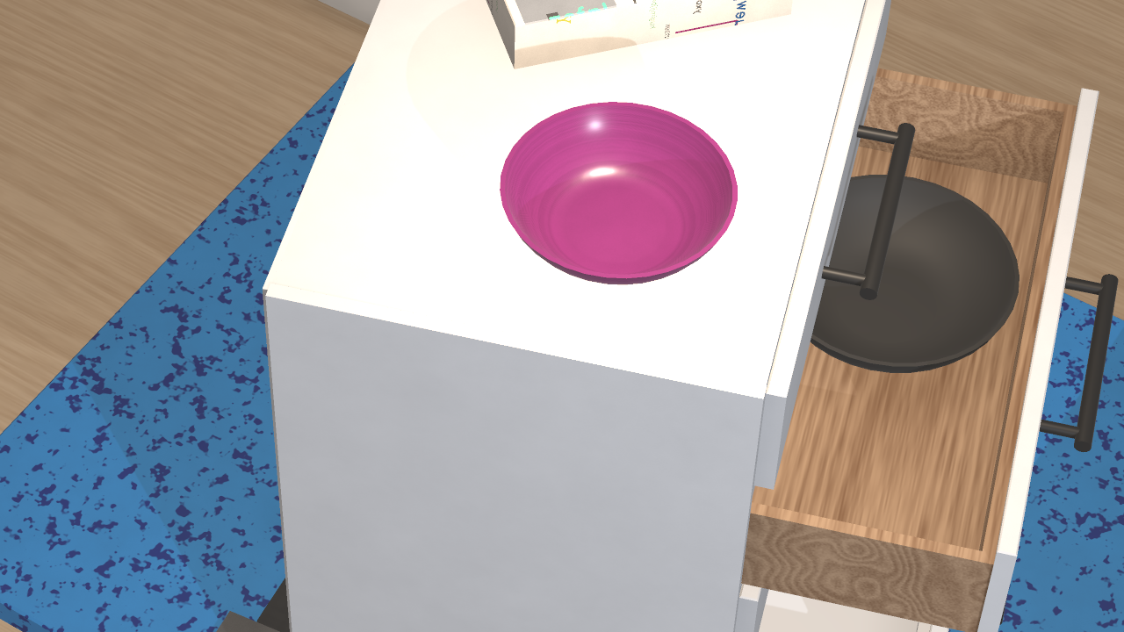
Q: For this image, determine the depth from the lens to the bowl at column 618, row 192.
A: ~1.74 m
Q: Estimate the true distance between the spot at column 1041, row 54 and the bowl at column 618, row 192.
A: ~2.04 m
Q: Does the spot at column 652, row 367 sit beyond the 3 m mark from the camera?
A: no
